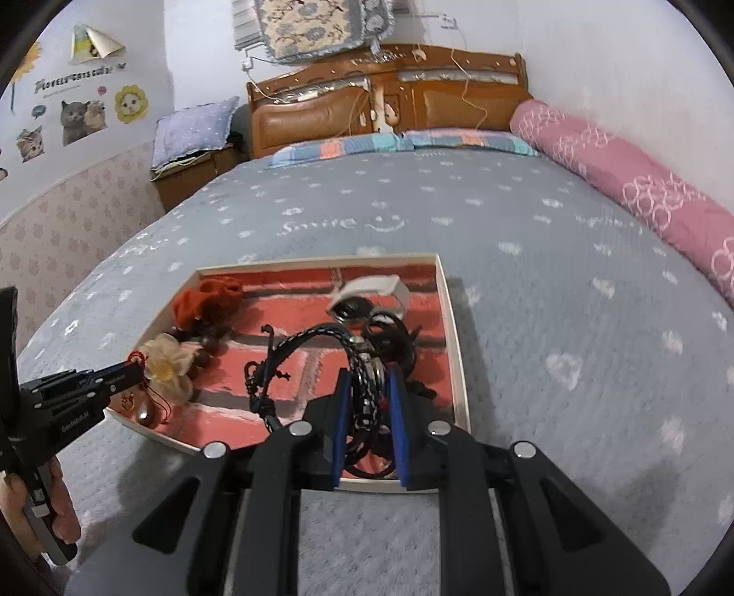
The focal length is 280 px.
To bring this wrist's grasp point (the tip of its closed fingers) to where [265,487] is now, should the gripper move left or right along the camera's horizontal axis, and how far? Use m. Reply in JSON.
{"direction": "left", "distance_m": 0.024}

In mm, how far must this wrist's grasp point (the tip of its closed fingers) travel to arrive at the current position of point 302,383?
120

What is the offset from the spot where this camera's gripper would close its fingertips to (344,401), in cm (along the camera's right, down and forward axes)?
(-0.9, -0.3, -3.9)

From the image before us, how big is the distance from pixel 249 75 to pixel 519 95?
1746mm

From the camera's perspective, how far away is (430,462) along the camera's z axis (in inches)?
2.54

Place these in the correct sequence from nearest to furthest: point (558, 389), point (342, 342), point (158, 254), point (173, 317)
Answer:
1. point (342, 342)
2. point (558, 389)
3. point (173, 317)
4. point (158, 254)

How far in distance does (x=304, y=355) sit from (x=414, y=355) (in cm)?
10.4

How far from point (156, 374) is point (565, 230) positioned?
61.6 cm

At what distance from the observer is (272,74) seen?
134.3 cm

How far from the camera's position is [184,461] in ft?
0.550

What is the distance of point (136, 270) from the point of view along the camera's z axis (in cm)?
48.5

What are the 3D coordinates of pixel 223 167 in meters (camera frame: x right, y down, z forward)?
(-0.897, -0.827, 1.441)

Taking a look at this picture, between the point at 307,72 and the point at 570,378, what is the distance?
6.449 feet

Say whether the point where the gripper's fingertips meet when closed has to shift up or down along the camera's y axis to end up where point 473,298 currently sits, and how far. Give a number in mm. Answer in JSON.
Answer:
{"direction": "up", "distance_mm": 39}

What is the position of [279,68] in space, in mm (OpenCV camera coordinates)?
(-587, -1527, 1323)

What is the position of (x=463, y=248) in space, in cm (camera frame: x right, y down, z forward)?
(13.5, -7.5, 38.4)

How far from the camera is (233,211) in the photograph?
701 mm

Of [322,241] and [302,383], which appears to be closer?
[302,383]

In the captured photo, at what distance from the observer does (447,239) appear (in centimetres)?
41.4

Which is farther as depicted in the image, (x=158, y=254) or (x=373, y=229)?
(x=158, y=254)

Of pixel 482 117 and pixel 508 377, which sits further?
pixel 482 117

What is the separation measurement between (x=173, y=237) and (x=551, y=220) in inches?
34.75

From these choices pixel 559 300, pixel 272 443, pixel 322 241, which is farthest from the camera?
pixel 322 241

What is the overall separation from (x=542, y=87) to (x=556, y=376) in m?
1.748

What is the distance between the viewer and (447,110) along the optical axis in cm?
128.8

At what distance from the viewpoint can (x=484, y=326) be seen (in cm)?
25.9

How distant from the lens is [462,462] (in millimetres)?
59
